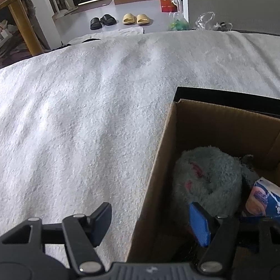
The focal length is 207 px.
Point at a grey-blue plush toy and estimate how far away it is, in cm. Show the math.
Pixel: (205, 180)
Edges: (179, 227), (227, 154)
Apparent size = sqrt((227 - 179)^2 + (227 - 154)^2) = 87 px
Real size ≈ 8.2 cm
Distance from the camera = focal length * real size / apparent size = 207 * 8.2 / 87 = 19.5 cm
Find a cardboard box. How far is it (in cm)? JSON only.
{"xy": [161, 166], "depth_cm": 17.7}
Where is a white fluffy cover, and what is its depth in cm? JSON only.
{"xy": [56, 117], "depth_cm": 36.5}
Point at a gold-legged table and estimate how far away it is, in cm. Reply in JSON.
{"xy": [14, 8], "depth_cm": 63.0}
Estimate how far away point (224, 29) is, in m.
1.099
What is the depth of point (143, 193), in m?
0.252
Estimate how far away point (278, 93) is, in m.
0.326
